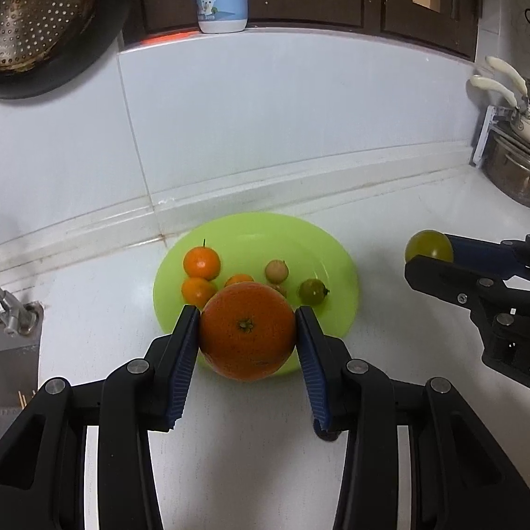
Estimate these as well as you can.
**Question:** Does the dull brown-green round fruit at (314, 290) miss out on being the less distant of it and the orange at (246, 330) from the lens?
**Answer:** yes

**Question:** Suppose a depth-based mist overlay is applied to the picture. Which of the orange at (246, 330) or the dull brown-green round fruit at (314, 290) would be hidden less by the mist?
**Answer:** the orange

